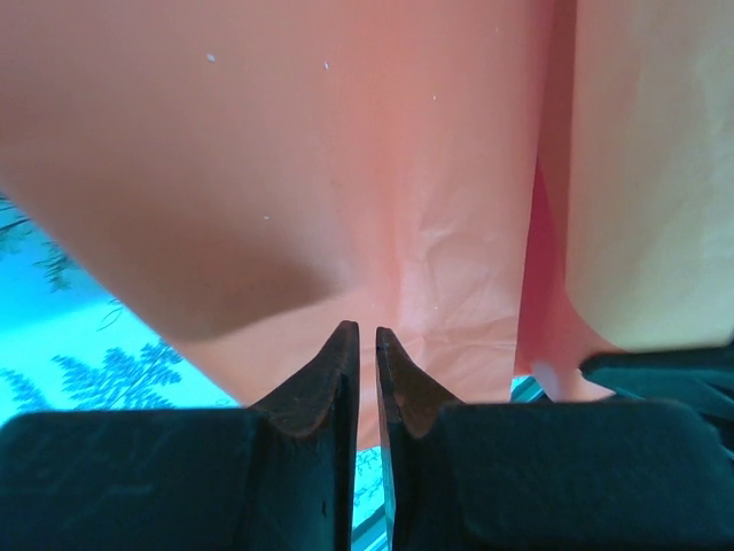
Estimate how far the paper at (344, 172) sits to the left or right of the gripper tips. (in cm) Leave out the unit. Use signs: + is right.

-0.9

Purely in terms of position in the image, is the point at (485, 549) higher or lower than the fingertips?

lower

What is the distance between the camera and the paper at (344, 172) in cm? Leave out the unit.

17.3

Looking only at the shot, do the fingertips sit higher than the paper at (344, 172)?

no

